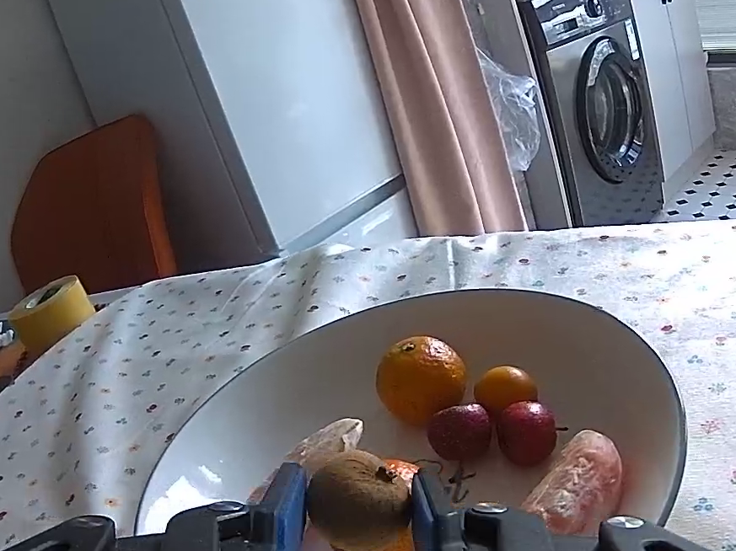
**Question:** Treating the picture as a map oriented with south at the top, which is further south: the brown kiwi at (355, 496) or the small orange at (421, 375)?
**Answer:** The small orange

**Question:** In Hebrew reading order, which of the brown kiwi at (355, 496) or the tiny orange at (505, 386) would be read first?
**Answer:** The tiny orange

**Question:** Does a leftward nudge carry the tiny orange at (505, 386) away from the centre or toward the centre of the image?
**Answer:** Toward the centre

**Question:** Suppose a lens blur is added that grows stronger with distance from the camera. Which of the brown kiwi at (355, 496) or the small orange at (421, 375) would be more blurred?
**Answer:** The small orange

